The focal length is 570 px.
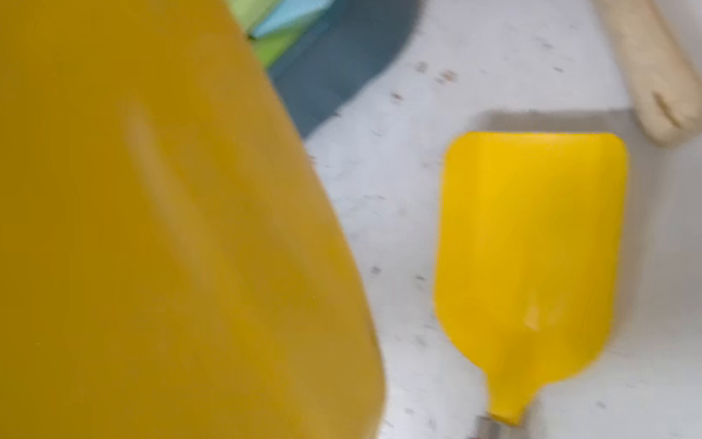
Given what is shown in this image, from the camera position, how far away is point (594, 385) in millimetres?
207

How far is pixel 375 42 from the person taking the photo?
0.814 feet

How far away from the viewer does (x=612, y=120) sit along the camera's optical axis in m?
0.224

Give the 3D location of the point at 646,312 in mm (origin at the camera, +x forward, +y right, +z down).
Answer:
(204, 105, 32)

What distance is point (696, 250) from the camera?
200mm

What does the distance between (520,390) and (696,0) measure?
0.148m

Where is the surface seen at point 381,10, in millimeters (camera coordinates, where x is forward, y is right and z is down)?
(237, 12, -78)

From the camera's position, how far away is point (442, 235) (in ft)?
0.755

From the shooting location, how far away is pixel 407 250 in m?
0.256

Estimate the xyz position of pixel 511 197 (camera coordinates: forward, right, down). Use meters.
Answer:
(0.218, 0.060, -0.007)

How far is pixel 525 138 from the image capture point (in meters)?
0.217

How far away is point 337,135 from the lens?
286 millimetres

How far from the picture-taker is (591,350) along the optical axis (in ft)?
0.656
